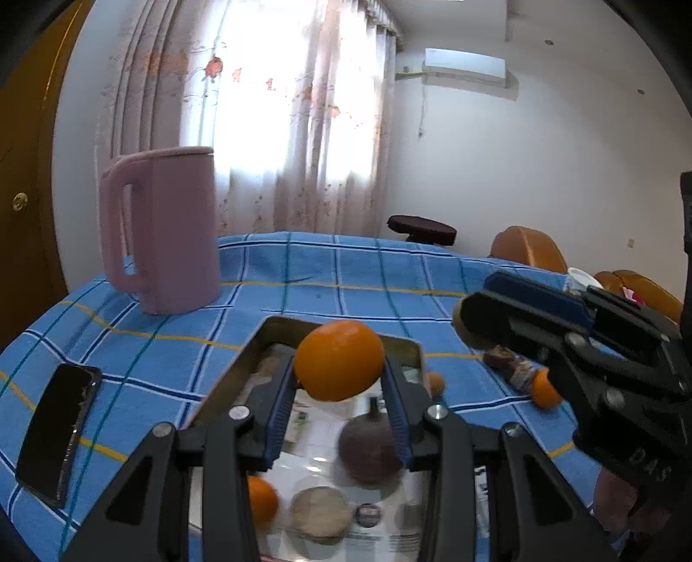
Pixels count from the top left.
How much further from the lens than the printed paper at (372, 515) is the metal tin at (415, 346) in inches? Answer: 4.1 in
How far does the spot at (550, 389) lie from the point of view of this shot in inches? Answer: 7.6 in
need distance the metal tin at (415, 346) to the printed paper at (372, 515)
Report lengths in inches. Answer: 5.9 in
